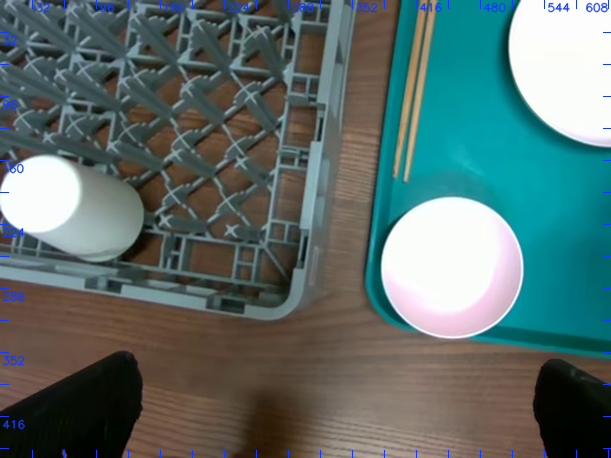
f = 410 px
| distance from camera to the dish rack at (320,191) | 33.1 cm. |
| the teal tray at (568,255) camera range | 37.3 cm. |
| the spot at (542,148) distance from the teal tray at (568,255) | 10.6 cm. |
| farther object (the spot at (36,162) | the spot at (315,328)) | The spot at (315,328). |
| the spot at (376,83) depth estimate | 40.6 cm. |
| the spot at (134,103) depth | 42.3 cm. |
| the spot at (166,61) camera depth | 40.4 cm. |
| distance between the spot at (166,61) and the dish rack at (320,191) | 20.7 cm. |
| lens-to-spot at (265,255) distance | 39.9 cm. |
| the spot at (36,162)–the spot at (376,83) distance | 29.4 cm. |
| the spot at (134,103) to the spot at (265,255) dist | 20.0 cm. |
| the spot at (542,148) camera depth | 38.1 cm. |
